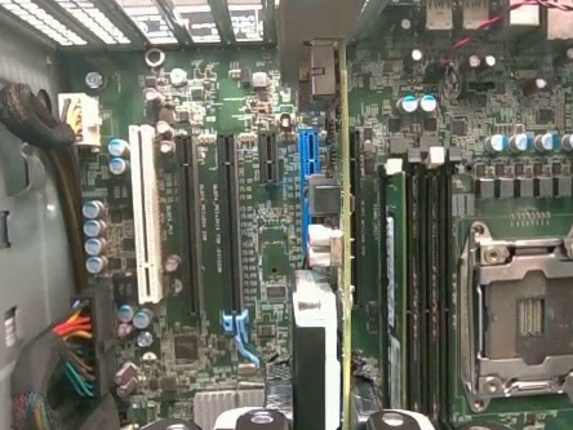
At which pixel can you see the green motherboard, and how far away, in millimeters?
(205, 335), 264 millimeters

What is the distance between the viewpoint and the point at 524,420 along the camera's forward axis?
0.27 meters

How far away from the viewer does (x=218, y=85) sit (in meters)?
0.26

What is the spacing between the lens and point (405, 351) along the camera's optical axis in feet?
0.87

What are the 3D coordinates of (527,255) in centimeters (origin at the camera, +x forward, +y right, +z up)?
(26.3, 12.6, -2.1)

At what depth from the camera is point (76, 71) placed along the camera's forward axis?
25.3 cm

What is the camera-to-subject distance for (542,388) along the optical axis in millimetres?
267

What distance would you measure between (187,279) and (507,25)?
0.20 meters

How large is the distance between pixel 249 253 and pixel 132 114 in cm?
9.2

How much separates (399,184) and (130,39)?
5.56 inches

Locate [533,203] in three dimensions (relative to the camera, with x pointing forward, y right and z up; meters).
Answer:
(0.264, 0.130, 0.006)

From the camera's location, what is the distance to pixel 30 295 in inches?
8.51

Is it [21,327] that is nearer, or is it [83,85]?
[21,327]

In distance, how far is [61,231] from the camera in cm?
25.0

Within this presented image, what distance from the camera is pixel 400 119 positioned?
0.26 metres

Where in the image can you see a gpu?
(319,345)

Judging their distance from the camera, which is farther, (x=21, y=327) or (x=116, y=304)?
(x=116, y=304)

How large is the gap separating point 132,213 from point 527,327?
0.21 metres
